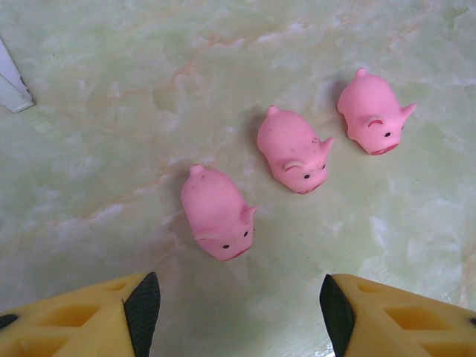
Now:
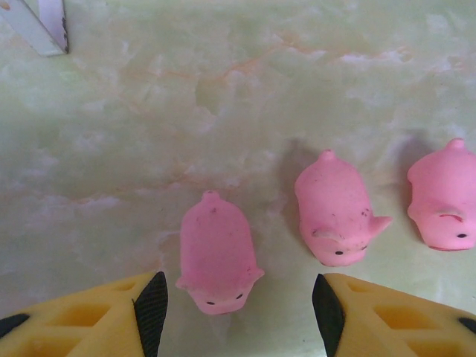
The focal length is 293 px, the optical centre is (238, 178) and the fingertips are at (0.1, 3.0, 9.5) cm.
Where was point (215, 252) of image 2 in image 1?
[215, 205]
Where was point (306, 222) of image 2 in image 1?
[274, 164]
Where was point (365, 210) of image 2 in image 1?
[314, 139]
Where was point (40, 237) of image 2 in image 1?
[67, 257]
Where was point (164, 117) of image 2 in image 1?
[136, 128]
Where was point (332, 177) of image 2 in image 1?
[281, 123]
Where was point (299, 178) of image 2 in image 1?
[258, 135]
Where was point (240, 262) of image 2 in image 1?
[237, 207]
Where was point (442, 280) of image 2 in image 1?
[390, 176]
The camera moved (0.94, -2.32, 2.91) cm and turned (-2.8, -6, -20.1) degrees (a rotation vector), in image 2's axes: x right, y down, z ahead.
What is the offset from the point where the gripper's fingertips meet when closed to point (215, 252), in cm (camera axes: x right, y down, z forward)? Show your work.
Match in image 1: (215, 205)
Lens distortion: small
With the camera's turn undone = (215, 205) rotated by (2.8, 6, 20.1) degrees = (240, 187)
Disparity in y = 187 - 252 = -65 px
Pixels from centre = 187 - 178 = 9 px
Depth = (focal length * move down - pixels from centre * move ahead) / disparity = (293 * (-2.32) - 9 * 2.91) / (-65) = (-679.76 - 26.19) / (-65) = -705.95 / (-65) = 10.9 cm
Right of the camera = (x - centre x) * depth / focal length = (215 - 238) * 10.9 / 293 = -0.9 cm
Down from the camera = (y - centre y) * depth / focal length = (252 - 178) * 10.9 / 293 = 2.8 cm
Offset = (right, down, depth) - fingertips = (-0.9, 2.8, 10.9) - (0.1, 3.0, 9.5) = (-1.0, -0.2, 1.4) cm
Between the fingers? maybe
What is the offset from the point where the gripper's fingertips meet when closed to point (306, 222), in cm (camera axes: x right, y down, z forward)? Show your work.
Match in image 1: (274, 164)
Lens distortion: small
With the camera's turn undone = (274, 164) rotated by (2.8, 6, 20.1) degrees = (310, 168)
Disparity in y = 168 - 222 = -54 px
Pixels from centre = 168 - 178 = -10 px
Depth = (focal length * move down - pixels from centre * move ahead) / disparity = (293 * (-2.32) - (-10) * 2.91) / (-54) = (-679.76 - (-29.1)) / (-54) = -650.66 / (-54) = 12.0 cm
Right of the camera = (x - centre x) * depth / focal length = (306 - 238) * 12.0 / 293 = 2.8 cm
Down from the camera = (y - centre y) * depth / focal length = (222 - 178) * 12.0 / 293 = 1.8 cm
Offset = (right, down, depth) - fingertips = (2.8, 1.8, 12.0) - (0.1, 3.0, 9.5) = (2.7, -1.2, 2.5) cm
Between the fingers? no
